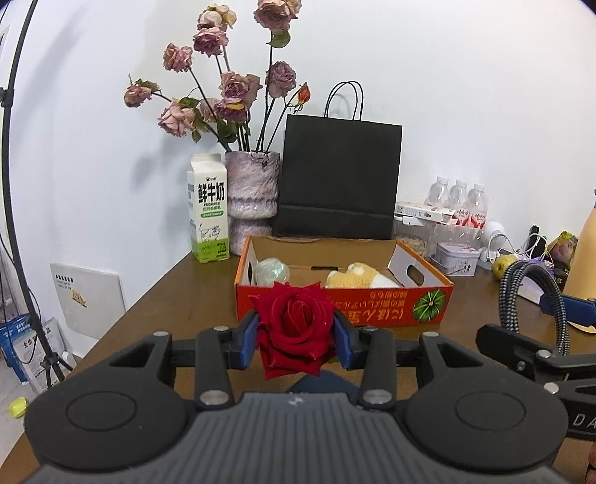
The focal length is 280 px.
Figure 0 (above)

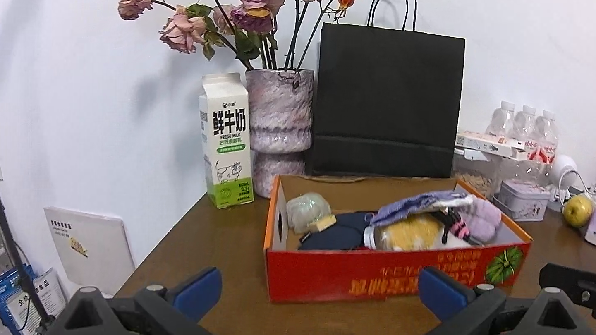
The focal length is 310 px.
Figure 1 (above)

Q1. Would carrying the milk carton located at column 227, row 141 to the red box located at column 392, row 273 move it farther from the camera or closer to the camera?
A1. closer

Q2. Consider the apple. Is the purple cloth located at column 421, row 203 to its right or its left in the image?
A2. left

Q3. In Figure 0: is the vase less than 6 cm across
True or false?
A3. False.

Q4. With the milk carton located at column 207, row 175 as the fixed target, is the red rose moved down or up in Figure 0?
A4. up

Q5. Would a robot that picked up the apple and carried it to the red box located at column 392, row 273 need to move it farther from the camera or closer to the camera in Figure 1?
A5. closer

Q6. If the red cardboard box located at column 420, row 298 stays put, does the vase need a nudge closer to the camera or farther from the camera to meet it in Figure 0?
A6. closer

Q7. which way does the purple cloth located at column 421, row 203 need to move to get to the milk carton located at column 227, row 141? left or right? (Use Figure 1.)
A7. left

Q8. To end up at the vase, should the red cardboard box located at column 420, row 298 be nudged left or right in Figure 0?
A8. left

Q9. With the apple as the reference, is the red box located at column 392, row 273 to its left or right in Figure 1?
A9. left

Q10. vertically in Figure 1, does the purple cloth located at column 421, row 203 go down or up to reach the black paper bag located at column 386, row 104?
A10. up

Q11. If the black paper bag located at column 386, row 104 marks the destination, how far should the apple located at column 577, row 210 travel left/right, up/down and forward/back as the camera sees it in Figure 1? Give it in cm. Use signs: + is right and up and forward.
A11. -42.1, 18.7, 2.7

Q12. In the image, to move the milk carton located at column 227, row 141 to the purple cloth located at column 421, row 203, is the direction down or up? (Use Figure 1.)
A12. down

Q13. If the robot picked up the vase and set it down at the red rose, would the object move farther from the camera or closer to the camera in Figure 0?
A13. closer

